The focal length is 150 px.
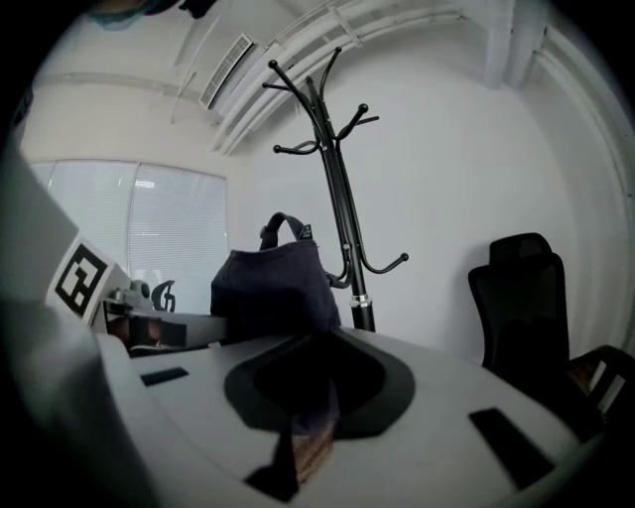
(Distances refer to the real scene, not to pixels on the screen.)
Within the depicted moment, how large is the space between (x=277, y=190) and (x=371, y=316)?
59.91 inches

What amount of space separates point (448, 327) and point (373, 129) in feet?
4.503

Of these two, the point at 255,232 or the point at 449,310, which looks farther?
the point at 255,232

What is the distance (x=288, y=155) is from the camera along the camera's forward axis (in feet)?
4.537

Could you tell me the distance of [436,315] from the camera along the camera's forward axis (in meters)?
0.704

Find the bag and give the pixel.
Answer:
(272, 283)

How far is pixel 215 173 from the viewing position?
157.4 cm

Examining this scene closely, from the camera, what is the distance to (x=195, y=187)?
4.554 ft

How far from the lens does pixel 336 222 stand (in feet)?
1.084

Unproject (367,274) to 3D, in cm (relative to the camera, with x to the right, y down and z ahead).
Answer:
(31.1, 14.7, 95.4)

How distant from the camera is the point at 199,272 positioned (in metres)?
1.328

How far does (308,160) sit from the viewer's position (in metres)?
1.225

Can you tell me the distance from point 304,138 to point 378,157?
32.55 inches

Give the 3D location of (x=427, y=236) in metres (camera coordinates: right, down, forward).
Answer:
(0.597, -0.086, 0.732)

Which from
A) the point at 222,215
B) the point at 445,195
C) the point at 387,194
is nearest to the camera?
the point at 445,195

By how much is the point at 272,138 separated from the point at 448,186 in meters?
1.929

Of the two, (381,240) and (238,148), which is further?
(238,148)

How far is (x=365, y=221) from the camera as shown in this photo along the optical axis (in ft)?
3.088
